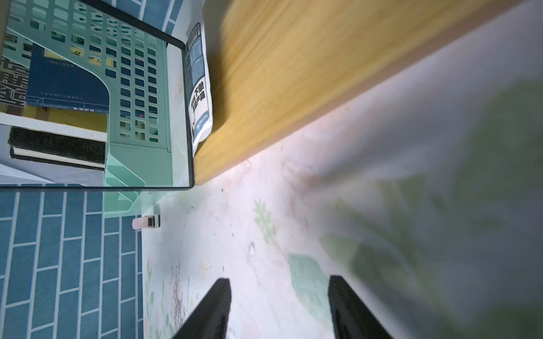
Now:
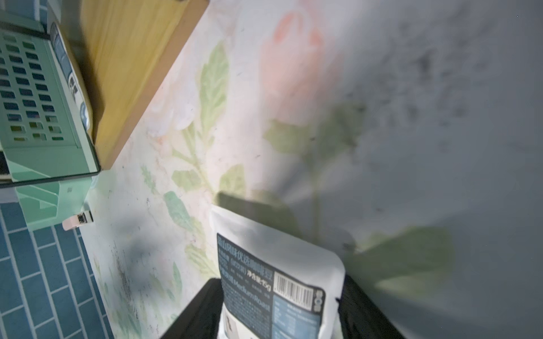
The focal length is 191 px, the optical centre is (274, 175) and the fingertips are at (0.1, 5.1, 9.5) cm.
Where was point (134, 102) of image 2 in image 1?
[290, 122]
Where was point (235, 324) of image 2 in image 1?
out of view
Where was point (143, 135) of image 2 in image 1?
[275, 164]
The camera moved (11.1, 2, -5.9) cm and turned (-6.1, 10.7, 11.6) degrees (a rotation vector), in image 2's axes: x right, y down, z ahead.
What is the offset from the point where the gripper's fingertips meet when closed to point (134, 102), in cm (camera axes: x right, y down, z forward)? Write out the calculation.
In image 1: (290, 122)
Lens distortion: small
Without the rotation = (290, 122) rotated by (6.1, -10.7, -11.6) degrees = (241, 100)
Parallax in x = 241 − 134 = 107 px
Pixels from centre = 241 − 274 = -33 px
Depth = (focal length × move right − pixels from centre × move ahead) / parallax = (191 × 11.1 − (-33) × (-5.9)) / 107 = (2120.1 − 194.7) / 107 = 1925.4 / 107 = 18.0 cm
Right of the camera ≈ -13.2 cm
Down from the camera ≈ -6.4 cm
From the fingertips = (right, down, depth) − fingertips = (-13.2, -6.4, 18.0) − (0.1, 5.1, 9.5) = (-13.3, -11.5, 8.5) cm
Between the fingers? no
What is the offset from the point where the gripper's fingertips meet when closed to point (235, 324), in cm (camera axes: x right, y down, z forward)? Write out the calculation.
In image 1: out of view, so can't triangulate
Depth by eye ≈ 12.5 cm
Right of the camera ≈ -2.5 cm
Down from the camera ≈ 9.1 cm
From the fingertips = (right, down, depth) − fingertips = (-2.5, 9.1, 12.5) − (0.1, 5.1, 9.5) = (-2.6, 4.0, 3.0) cm
Between the fingers? no
